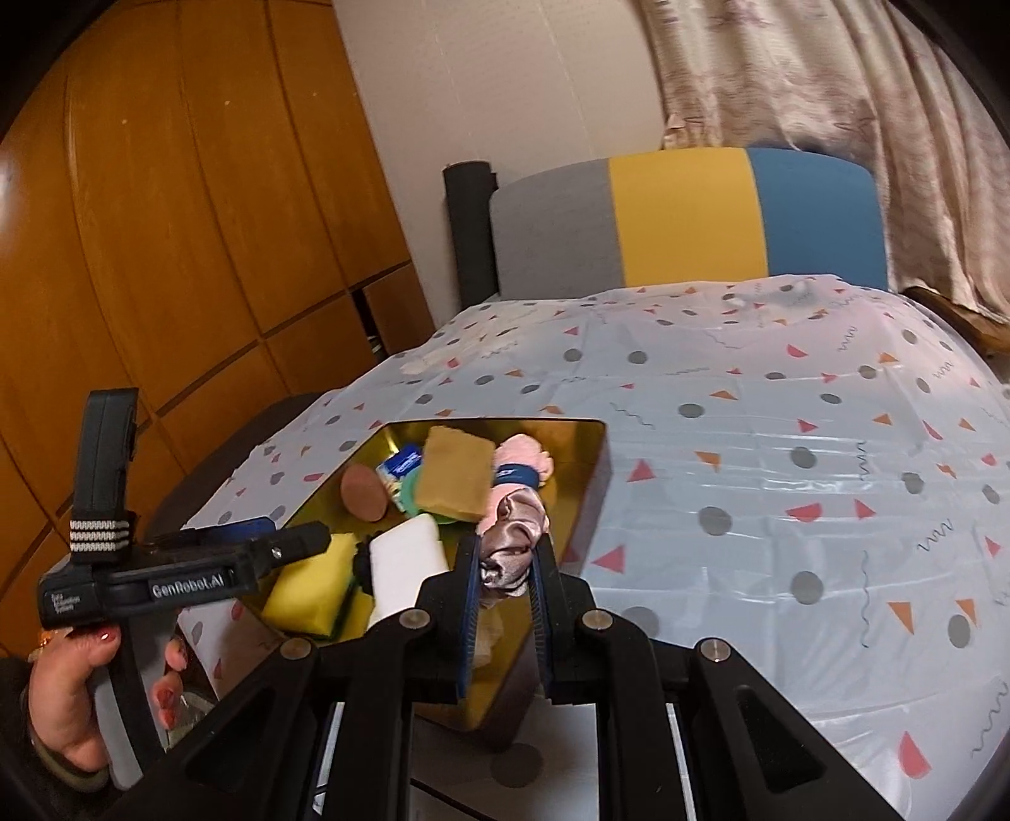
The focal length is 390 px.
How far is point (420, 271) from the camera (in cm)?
151.4
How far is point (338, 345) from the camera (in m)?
1.19
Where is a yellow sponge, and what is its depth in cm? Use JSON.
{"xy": [307, 597], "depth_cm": 28.6}
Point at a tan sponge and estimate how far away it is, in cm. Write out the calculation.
Pixel: (457, 472)
Opposite edges: (420, 467), (491, 481)
Span in the image = √((491 - 420)² + (481 - 467)²) = 72 px
Real span ≈ 5.9 cm
Depth = focal length × real span / span in the image = 390 × 5.9 / 72 = 32.0 cm
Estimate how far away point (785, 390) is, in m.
0.40
